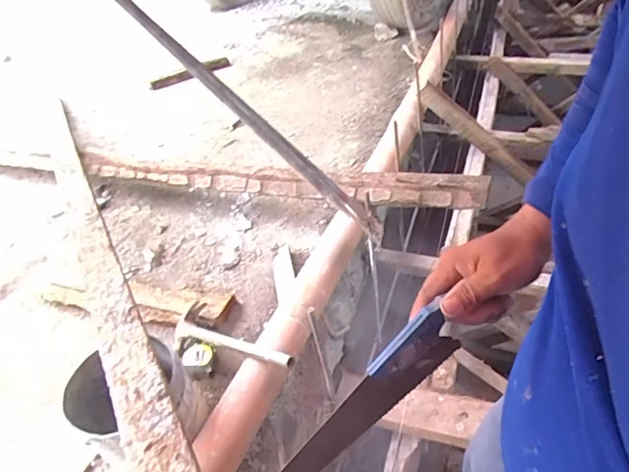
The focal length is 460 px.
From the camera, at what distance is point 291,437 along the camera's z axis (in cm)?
86.5

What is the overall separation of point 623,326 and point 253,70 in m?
1.864

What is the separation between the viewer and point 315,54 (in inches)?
76.91

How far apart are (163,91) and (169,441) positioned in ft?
4.804

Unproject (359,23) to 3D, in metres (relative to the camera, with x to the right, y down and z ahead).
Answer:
(0.216, -1.011, 2.195)

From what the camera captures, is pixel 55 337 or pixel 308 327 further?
pixel 55 337

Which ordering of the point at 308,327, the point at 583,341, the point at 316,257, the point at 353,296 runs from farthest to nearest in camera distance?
the point at 353,296 > the point at 316,257 > the point at 308,327 > the point at 583,341

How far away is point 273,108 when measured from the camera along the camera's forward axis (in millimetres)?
1649

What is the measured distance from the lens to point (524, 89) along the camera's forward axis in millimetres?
1855

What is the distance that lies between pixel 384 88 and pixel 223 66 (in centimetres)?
64.6

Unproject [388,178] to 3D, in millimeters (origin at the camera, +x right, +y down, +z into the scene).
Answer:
(178, -137, 1097)

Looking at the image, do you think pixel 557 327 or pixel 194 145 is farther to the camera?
pixel 194 145

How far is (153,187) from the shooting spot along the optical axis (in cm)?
133.0

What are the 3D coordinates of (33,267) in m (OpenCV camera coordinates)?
(-0.684, 0.077, 1.206)

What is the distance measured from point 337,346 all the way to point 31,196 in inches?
37.77

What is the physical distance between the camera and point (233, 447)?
2.425 feet

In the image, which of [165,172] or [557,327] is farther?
[165,172]

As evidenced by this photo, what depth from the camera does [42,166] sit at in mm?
1409

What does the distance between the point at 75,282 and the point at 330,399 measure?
655 mm

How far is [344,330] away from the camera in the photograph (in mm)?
1086

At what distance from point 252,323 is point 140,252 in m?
0.386

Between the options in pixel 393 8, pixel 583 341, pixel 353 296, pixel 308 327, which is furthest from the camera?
pixel 393 8

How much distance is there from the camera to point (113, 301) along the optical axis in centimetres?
79.5
